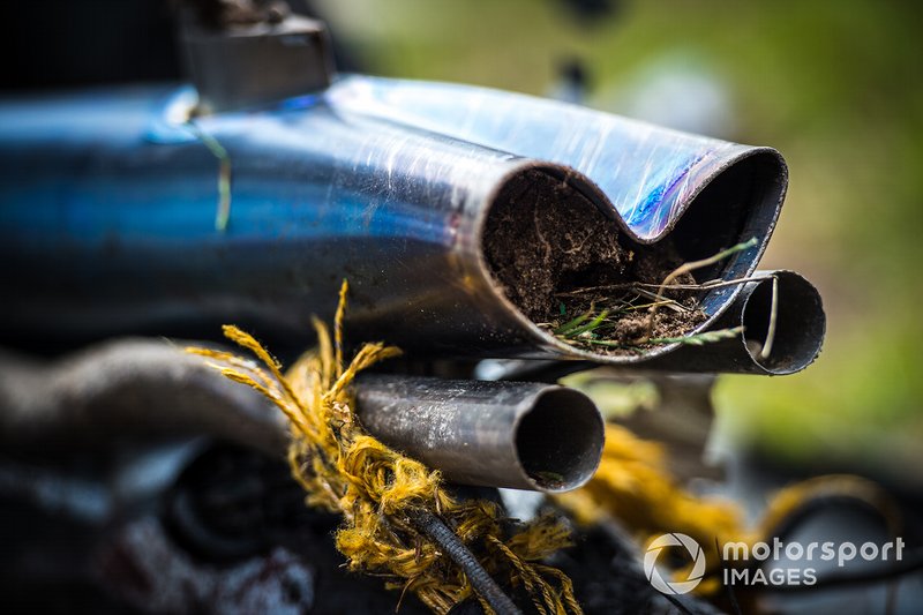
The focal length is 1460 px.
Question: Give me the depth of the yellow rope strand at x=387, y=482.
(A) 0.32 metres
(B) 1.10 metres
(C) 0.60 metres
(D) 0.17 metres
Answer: (C) 0.60 metres

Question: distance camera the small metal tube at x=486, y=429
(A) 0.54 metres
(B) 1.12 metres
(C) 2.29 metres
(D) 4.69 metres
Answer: (A) 0.54 metres

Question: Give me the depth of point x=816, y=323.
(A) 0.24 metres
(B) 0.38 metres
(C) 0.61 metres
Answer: (C) 0.61 metres

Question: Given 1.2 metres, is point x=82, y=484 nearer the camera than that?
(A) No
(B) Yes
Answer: (B) Yes

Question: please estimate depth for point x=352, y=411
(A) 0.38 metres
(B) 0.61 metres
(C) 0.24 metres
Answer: (B) 0.61 metres

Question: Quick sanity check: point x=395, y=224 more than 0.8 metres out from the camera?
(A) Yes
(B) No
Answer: (B) No

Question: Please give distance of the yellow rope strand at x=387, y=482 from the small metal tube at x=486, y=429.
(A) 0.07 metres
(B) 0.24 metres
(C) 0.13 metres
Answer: (A) 0.07 metres

